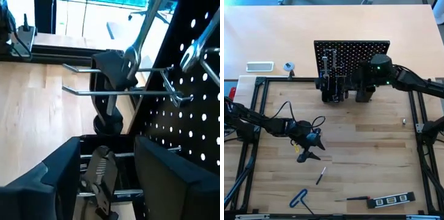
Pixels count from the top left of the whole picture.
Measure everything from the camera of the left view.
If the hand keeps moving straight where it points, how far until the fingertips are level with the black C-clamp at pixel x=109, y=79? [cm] 11.0 cm
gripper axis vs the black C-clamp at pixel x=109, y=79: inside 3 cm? yes
